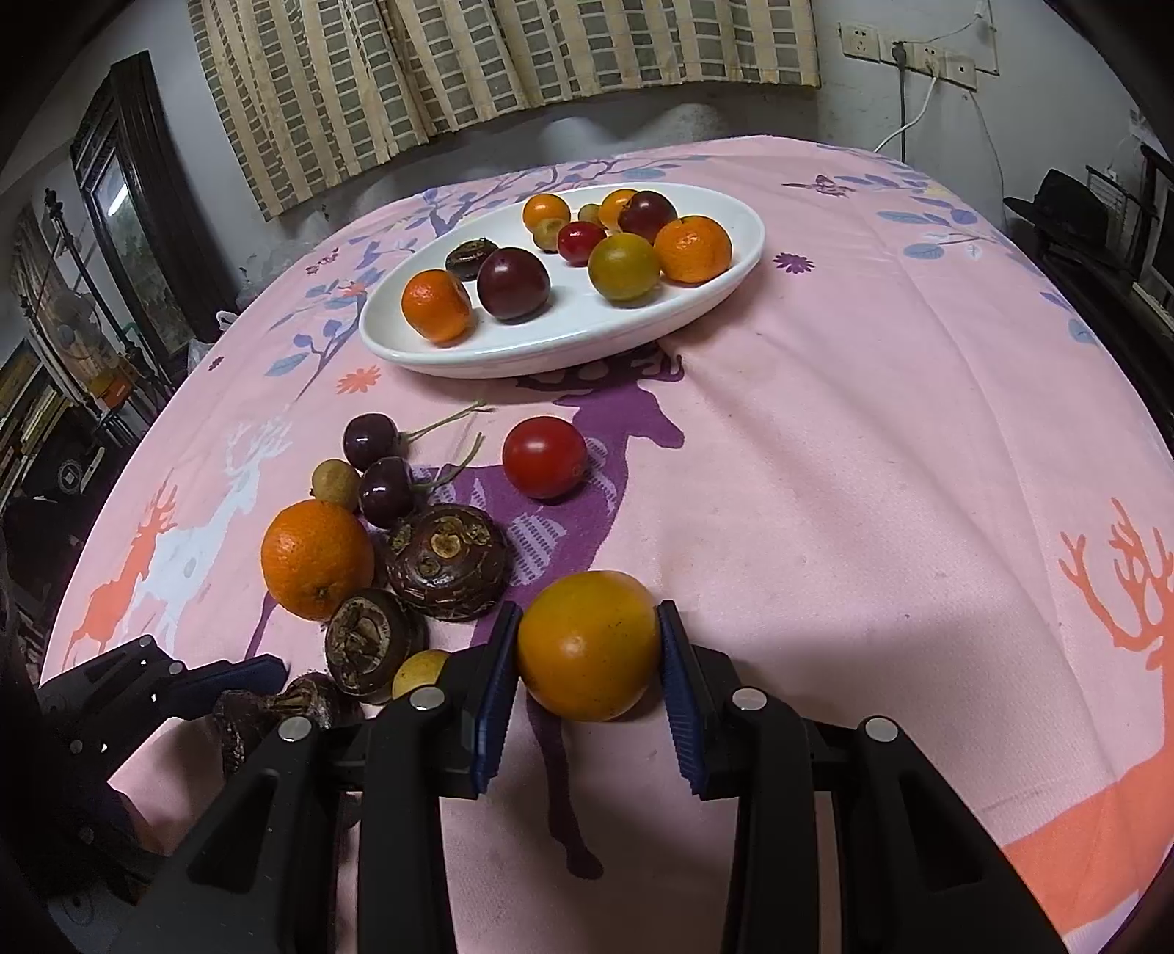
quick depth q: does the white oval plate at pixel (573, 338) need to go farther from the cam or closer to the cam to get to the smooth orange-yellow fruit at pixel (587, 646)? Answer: closer
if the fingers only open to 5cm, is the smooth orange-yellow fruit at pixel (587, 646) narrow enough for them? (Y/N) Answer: Y
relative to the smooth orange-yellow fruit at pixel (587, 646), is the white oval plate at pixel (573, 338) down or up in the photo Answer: up
